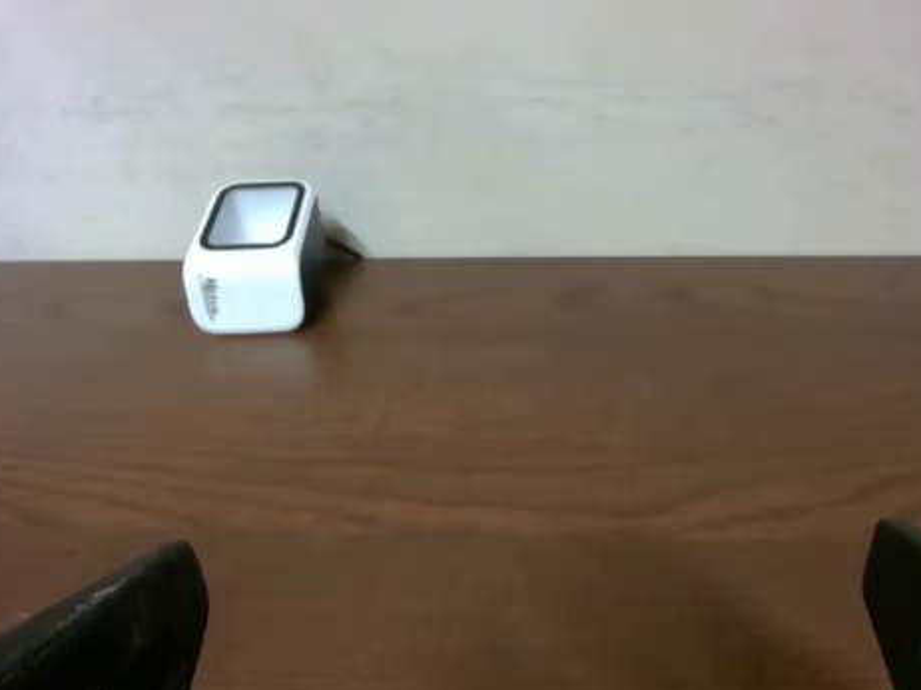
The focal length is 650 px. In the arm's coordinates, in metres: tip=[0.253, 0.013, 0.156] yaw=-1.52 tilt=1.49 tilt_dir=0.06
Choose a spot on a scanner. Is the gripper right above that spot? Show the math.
Scanner: at (256, 258)
Where the gripper would land: below the image
Gap right in the image ≈ -0.202 m
Gap up in the image ≈ 0.381 m
Image right, in the arm's axes = (cos(yaw), sin(yaw)) = (cos(-1.52), sin(-1.52)) = (0.051, -0.999)
Image up, in the arm's axes = (-sin(yaw), cos(yaw)) = (0.999, 0.051)
Move = gap right · image right + gap up · image up = -0.202 · (0.051, -0.999) + 0.381 · (0.999, 0.051) = (0.370, 0.221) m
New position = tip + move = (0.253, 0.013) + (0.370, 0.221) = (0.623, 0.234) m
Distance to move = √(0.370² + 0.221²) = 0.431 m
Lined up (within 0.02 m)? 0.431 ≥ 0.02, so no
